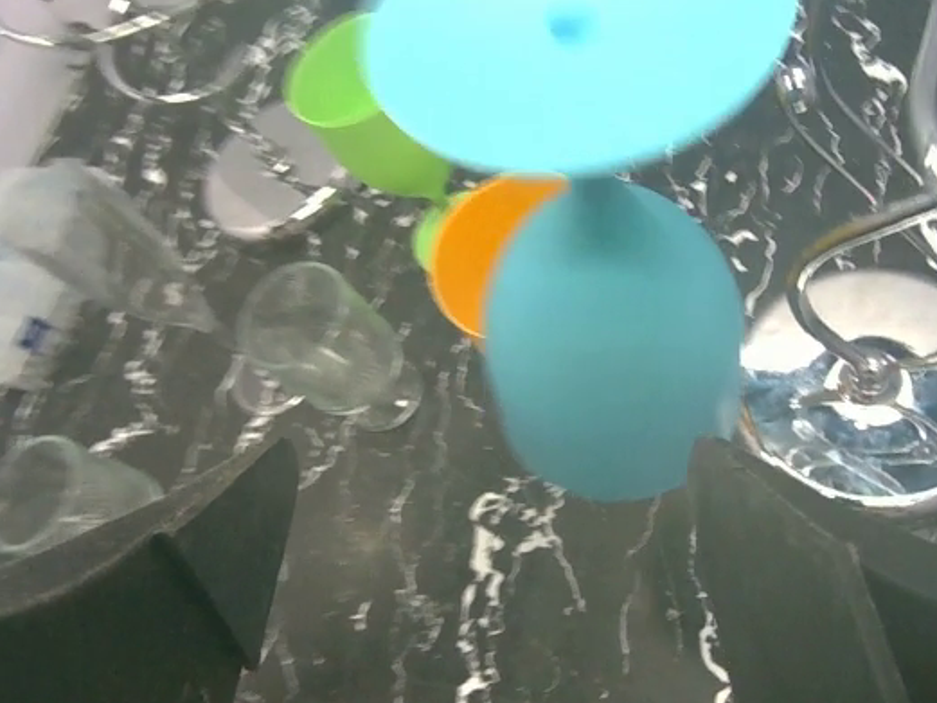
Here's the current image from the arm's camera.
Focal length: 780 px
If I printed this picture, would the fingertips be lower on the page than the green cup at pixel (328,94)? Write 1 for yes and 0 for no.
1.
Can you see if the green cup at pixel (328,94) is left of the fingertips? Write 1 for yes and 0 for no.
1
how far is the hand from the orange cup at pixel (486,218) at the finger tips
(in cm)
22.9 centimetres, roughly.
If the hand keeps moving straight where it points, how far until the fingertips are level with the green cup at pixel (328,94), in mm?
I'd say 325 millimetres.
